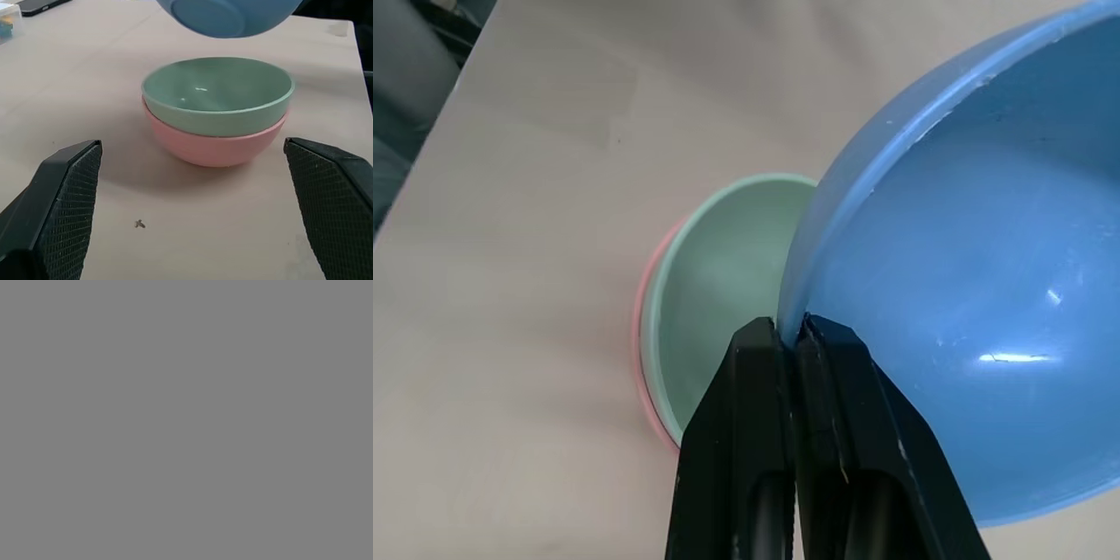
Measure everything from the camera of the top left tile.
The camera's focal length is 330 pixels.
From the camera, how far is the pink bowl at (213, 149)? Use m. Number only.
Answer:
0.26
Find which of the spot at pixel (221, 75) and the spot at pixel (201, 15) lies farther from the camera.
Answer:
spot at pixel (221, 75)
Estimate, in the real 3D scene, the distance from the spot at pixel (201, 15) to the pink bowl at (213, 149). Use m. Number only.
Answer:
0.11
